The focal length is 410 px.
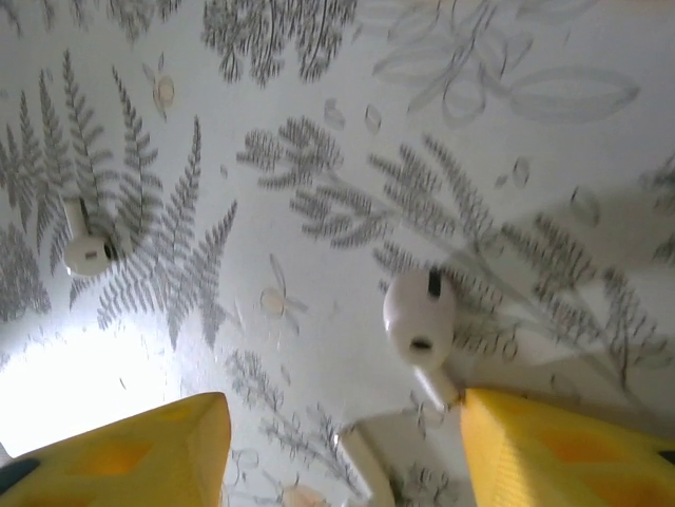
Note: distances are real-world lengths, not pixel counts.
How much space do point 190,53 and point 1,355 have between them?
21.0 cm

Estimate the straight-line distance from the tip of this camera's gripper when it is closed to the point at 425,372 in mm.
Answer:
21

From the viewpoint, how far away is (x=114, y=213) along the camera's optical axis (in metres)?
0.15

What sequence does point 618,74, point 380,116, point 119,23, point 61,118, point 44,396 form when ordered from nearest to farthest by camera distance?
point 618,74
point 380,116
point 119,23
point 61,118
point 44,396

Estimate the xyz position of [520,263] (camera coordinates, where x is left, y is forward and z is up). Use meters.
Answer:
(-0.037, 0.084, -0.002)

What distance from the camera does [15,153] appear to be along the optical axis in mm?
181

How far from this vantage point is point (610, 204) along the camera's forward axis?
75 mm

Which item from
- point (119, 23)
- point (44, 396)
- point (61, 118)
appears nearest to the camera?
point (119, 23)

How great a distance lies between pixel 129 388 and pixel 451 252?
5.64 inches

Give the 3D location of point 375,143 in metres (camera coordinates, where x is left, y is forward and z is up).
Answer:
(-0.008, 0.095, 0.025)

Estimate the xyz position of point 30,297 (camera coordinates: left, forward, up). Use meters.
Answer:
(0.150, 0.196, -0.021)

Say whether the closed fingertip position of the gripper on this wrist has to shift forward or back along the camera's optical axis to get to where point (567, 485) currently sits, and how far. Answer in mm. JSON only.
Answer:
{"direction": "back", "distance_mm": 38}

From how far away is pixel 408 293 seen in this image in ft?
0.29

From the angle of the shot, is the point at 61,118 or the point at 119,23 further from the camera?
the point at 61,118

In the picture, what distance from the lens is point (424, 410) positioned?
0.10 meters

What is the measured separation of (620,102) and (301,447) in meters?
0.12

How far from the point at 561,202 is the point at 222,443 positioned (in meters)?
0.09

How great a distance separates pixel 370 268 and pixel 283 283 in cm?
2.8

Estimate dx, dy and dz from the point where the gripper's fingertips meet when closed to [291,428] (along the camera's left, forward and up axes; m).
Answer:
(0.016, 0.030, -0.017)

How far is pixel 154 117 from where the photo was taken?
0.432 ft

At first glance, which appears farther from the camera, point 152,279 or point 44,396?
point 44,396

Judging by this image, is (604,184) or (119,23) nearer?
(604,184)

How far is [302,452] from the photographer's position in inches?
4.83

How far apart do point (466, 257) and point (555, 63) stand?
0.04m

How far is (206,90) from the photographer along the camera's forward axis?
119 millimetres

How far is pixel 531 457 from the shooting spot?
0.06 m

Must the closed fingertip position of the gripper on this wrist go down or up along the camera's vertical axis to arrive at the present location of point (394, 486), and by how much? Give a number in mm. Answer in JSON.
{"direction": "down", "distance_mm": 26}
